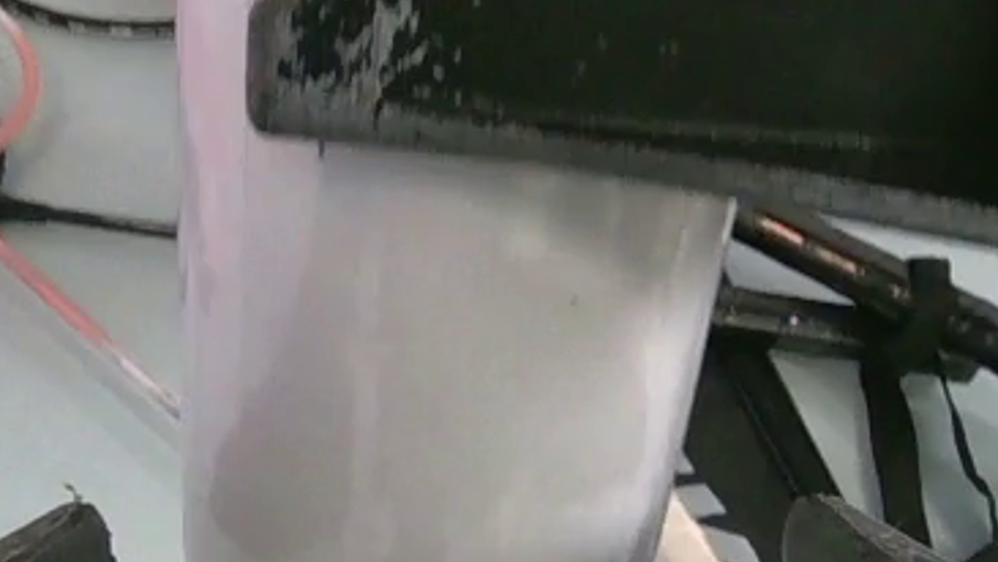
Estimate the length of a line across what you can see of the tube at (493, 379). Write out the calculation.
Physical span ≈ 6.0 cm
Endpoints: (189, 384), (693, 377)
Span in pixels = √((693 − 189)² + (384 − 377)²) = 504 px
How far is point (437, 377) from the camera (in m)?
0.12
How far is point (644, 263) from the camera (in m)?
0.12
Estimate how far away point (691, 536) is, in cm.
38.8
